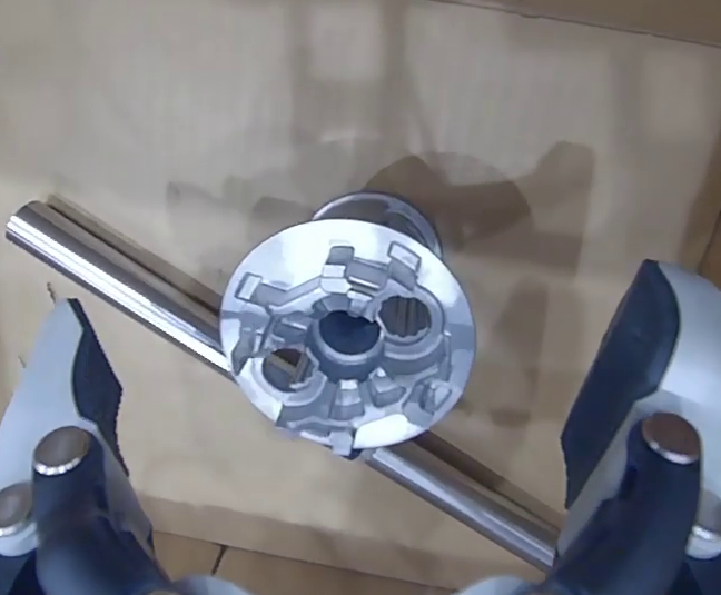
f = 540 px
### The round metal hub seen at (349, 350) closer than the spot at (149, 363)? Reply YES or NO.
YES

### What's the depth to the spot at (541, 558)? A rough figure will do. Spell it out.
two hundred millimetres

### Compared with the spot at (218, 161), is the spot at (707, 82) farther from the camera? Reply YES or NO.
NO

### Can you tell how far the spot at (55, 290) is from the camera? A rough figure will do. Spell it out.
two hundred one millimetres

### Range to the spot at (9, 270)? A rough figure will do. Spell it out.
two hundred millimetres

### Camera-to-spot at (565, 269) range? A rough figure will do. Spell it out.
one hundred sixty-six millimetres

